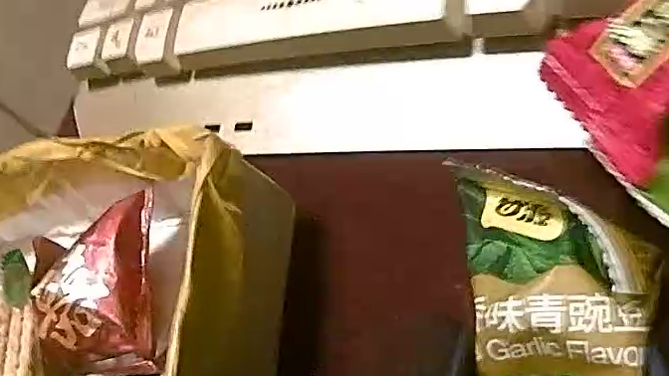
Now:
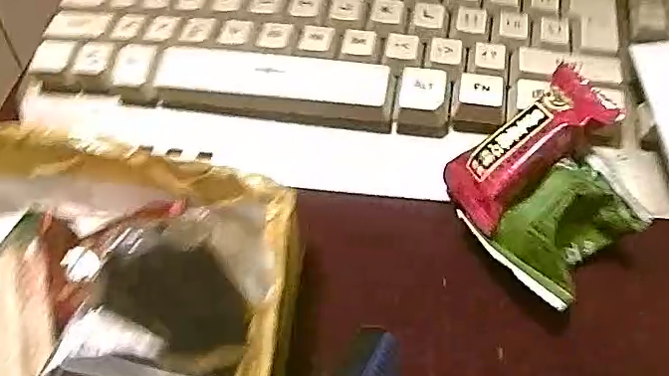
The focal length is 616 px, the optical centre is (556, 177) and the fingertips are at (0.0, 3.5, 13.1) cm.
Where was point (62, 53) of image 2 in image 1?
[90, 42]
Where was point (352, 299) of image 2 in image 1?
[392, 292]
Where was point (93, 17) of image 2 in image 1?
out of view
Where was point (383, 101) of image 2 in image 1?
[444, 11]
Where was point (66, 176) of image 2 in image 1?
[53, 196]
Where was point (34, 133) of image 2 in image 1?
[9, 160]
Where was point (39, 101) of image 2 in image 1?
[88, 100]
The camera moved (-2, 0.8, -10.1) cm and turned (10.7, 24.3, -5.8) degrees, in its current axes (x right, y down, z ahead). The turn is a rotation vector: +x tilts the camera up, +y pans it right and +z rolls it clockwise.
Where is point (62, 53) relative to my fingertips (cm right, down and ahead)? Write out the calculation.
Same point in image 1: (90, 42)
Lens distortion: large, but it mostly cancels out here
Corrected for the turn = (90, 42) rotated by (-10.7, -24.3, 5.8) degrees = (-499, 23)
Shift in x = -499 - 62 = -561 px
Pixels from centre = -499 - 556 = -1055 px
Depth = (focal length · move right - pixels from centre · move ahead) / shift = (616 · (-2) - (-1055) · (-10.1)) / (-561) = (-1232 - 10655.5) / (-561) = -11887.5 / (-561) = 21.2 cm
Right of the camera ≈ -22.8 cm
Down from the camera ≈ -5.7 cm
Offset = (right, down, depth) - fingertips = (-22.8, -5.7, 21.2) - (0.0, 3.5, 13.1) = (-22.8, -9.2, 8.1) cm
Would closing now pinch that exact spot? no
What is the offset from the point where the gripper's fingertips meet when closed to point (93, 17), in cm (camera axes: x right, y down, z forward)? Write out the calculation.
Same point in image 1: out of view, so can't triangulate
Depth by eye ≈ 21.9 cm
Right of the camera ≈ -21.5 cm
Down from the camera ≈ -7.4 cm
Offset = (right, down, depth) - fingertips = (-21.5, -7.4, 21.9) - (0.0, 3.5, 13.1) = (-21.5, -10.9, 8.8) cm
Would closing now pinch that exact spot? no
